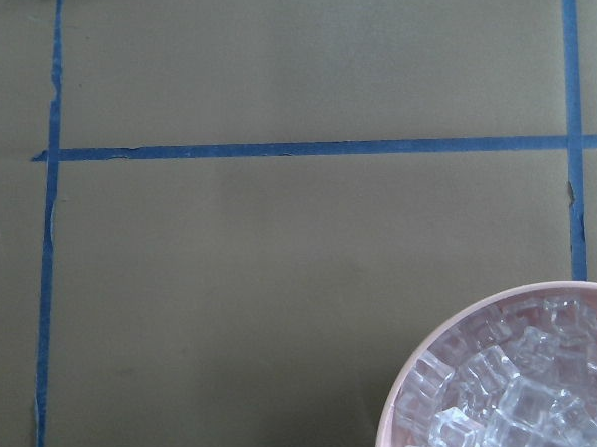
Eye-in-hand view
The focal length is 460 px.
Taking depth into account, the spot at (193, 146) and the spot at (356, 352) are 20.3 cm apart.
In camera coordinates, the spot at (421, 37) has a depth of 35.4 cm.
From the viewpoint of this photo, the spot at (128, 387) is 36.2 cm away.
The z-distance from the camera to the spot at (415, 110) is 35.0 cm.
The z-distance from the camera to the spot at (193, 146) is 37.1 cm.
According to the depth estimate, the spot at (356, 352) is 34.1 cm from the camera.
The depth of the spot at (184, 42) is 37.9 cm.
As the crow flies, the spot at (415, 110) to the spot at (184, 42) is 19.4 cm.
